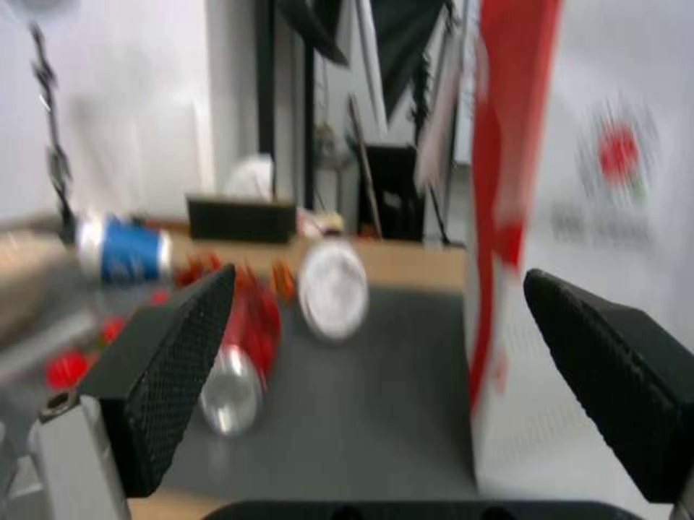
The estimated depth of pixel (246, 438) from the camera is 30.7 cm.
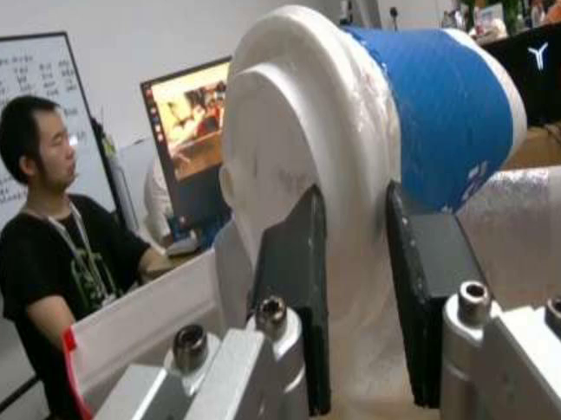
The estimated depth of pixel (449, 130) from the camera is 14.5 cm.
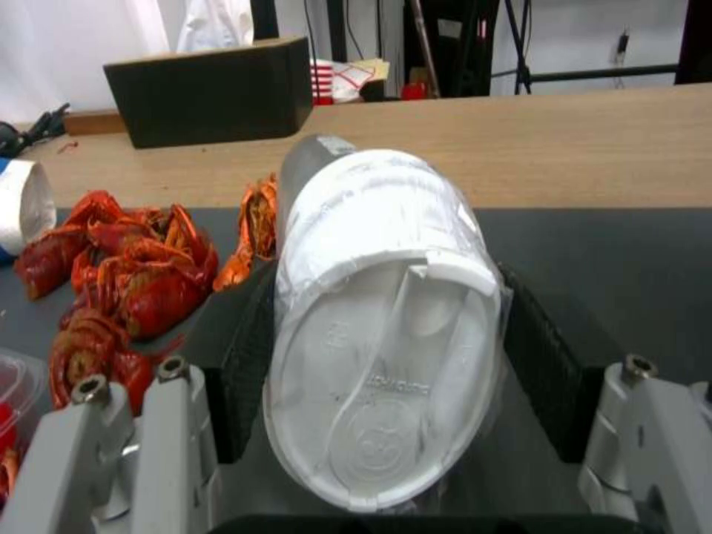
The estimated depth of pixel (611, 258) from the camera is 21.9 cm.
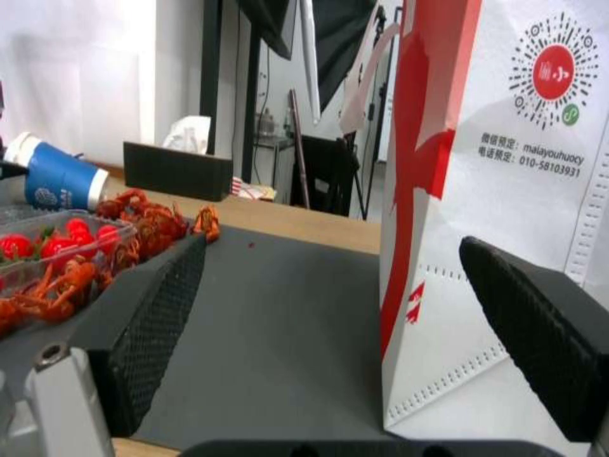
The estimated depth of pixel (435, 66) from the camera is 20.2 cm.
